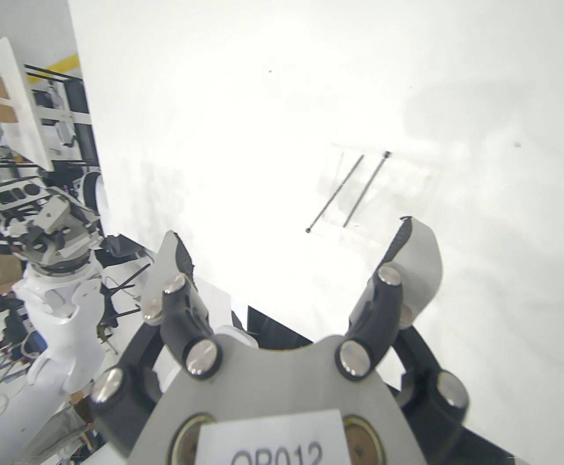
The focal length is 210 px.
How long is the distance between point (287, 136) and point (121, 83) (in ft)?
1.323

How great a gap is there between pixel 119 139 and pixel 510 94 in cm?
63.7

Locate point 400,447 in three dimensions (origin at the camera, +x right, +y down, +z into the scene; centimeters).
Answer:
(2.5, 5.0, 4.3)

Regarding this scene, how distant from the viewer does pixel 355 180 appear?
0.719 ft

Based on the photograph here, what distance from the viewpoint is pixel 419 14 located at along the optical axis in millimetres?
161

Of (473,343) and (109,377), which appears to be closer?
(109,377)

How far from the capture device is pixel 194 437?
4.6 cm

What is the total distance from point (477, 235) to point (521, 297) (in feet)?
0.207

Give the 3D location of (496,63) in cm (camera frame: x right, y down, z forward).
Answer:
(15.6, -11.8, 14.7)

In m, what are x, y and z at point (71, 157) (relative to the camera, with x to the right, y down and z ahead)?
(-2.211, -0.659, 1.994)

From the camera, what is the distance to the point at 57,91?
5.298 ft

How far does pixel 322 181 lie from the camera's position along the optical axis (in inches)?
9.37

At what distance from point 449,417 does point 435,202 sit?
0.177 m

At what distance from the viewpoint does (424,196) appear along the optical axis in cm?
19.1

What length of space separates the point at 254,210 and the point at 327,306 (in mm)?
171

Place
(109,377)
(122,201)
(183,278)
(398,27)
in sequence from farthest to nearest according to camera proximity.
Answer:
(122,201) → (398,27) → (183,278) → (109,377)

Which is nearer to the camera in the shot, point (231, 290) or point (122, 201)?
point (231, 290)

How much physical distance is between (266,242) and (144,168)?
0.341 m

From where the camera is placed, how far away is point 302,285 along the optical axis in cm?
29.0

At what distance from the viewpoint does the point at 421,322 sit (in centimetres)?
21.9

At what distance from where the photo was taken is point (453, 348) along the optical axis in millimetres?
208

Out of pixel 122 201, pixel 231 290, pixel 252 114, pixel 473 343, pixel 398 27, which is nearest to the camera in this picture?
pixel 398 27
